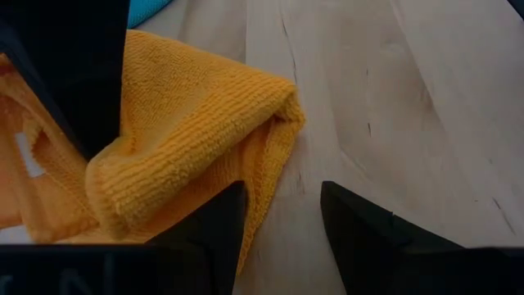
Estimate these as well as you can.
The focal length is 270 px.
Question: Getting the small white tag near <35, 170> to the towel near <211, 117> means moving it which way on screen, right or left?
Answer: right

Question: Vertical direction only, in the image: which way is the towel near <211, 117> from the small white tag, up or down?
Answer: up

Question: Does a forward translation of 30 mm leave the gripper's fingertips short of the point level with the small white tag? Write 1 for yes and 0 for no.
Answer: 0

